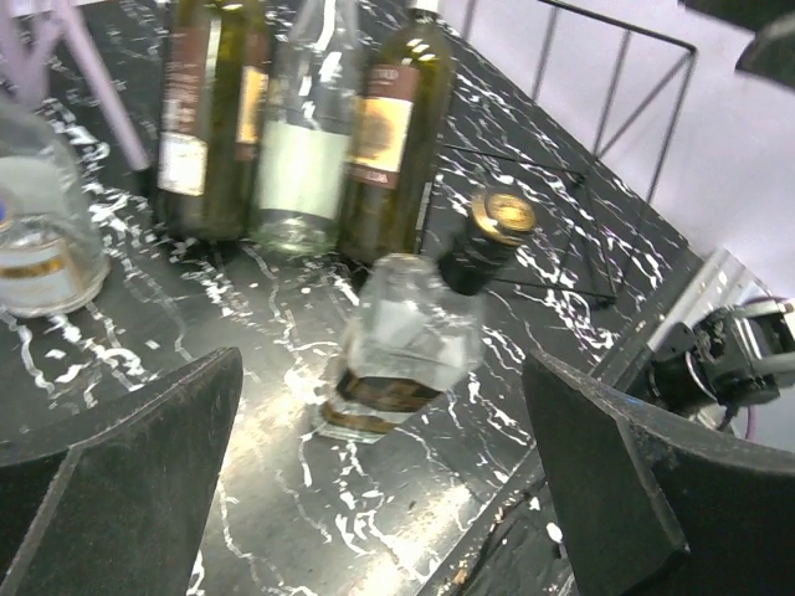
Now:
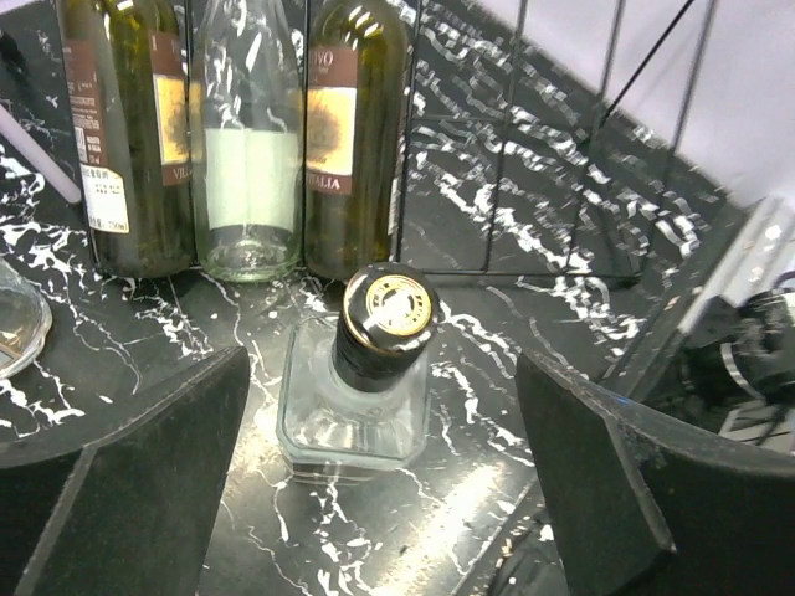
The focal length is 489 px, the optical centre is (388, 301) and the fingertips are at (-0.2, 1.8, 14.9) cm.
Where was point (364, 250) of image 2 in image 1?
[397, 239]
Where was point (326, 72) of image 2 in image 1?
[388, 85]
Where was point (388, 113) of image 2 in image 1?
[429, 129]
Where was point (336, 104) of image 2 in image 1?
[392, 112]
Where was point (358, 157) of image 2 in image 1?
[404, 158]
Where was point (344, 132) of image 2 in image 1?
[396, 135]
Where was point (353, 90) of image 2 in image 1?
[408, 103]
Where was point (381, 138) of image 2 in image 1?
[424, 146]
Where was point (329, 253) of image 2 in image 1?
[365, 239]
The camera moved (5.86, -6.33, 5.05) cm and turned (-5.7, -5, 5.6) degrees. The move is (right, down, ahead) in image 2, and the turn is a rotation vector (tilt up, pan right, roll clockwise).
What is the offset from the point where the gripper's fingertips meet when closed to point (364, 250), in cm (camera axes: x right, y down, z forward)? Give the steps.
In image 1: (397, 239)
Lens distortion: small
Corrected for the turn = (397, 239) rotated by (5.7, 5, -5.6) degrees = (432, 186)
Parallax in x = 432 - 364 = 68 px
Pixels from centre = 432 - 388 = 44 px
Depth = (focal length * move right - pixels from centre * move ahead) / parallax = (489 * 5.86 - 44 * 5.05) / 68 = (2865.54 - 222.2) / 68 = 2643.34 / 68 = 38.9 cm
Right of the camera = (x - centre x) * depth / focal length = (364 - 388) * 38.9 / 489 = -1.9 cm
Down from the camera = (y - centre y) * depth / focal length = (250 - 301) * 38.9 / 489 = -4.1 cm
From the fingertips = (right, down, depth) - fingertips = (-1.9, -4.1, 38.9) - (-0.2, 1.8, 14.9) = (-1.7, -5.9, 24.0) cm
Between the fingers? no
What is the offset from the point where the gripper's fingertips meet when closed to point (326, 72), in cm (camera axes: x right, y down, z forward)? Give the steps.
In image 1: (388, 85)
Lens distortion: small
Corrected for the turn = (388, 85) rotated by (5.7, 5, -5.6) degrees = (407, 22)
Parallax in x = 407 - 326 = 81 px
Pixels from centre = 407 - 388 = 19 px
Depth = (focal length * move right - pixels from centre * move ahead) / parallax = (489 * 5.86 - 19 * 5.05) / 81 = (2865.54 - 95.95) / 81 = 2769.59 / 81 = 34.2 cm
Right of the camera ~ -4.4 cm
Down from the camera ~ -16.2 cm
From the fingertips = (right, down, depth) - fingertips = (-4.4, -16.2, 34.2) - (-0.2, 1.8, 14.9) = (-4.2, -18.0, 19.3) cm
Between the fingers? no
